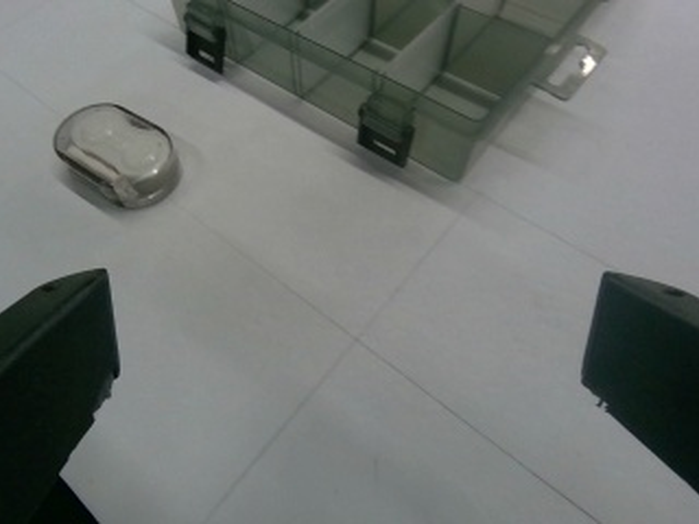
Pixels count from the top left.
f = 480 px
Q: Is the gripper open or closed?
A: The gripper is open.
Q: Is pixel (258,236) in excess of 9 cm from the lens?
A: Yes
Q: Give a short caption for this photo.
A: Gripper above a white surface with plastic containers
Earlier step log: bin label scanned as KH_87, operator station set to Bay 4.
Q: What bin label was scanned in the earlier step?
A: The bin label scanned was KH_87.
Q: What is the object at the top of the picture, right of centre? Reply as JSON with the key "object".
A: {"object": "translucent green plastic organizer box with compartments"}
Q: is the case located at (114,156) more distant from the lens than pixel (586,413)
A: Yes
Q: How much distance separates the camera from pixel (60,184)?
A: Roughly 22.5 cm
